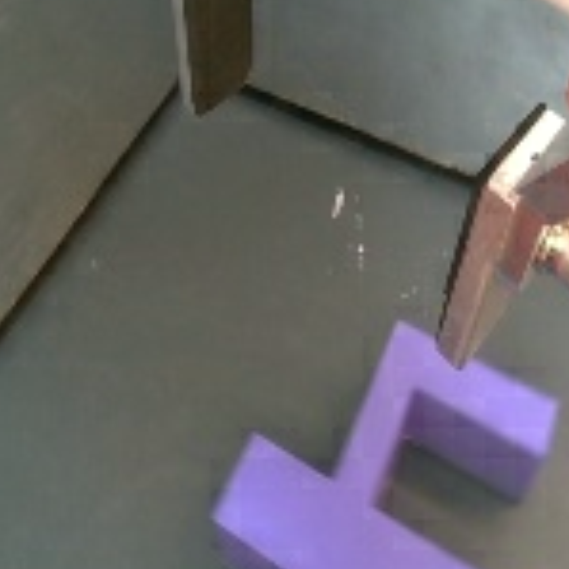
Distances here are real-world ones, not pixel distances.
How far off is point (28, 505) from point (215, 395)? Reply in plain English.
Measured point to point, point (215, 395) and point (28, 505) are 8.6 centimeters apart.
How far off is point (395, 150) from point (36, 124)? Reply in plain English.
Measured point to point, point (36, 124) and point (395, 150) are 19.6 centimeters apart.
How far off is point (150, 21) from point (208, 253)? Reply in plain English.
Measured point to point, point (208, 253) and point (150, 21) are 12.7 centimeters apart.
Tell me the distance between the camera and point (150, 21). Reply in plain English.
Seen from the camera, point (150, 21) lies at a depth of 36.6 centimeters.
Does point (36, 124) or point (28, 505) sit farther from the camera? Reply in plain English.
From the camera's viewpoint, the farther of point (36, 124) and point (28, 505) is point (36, 124).
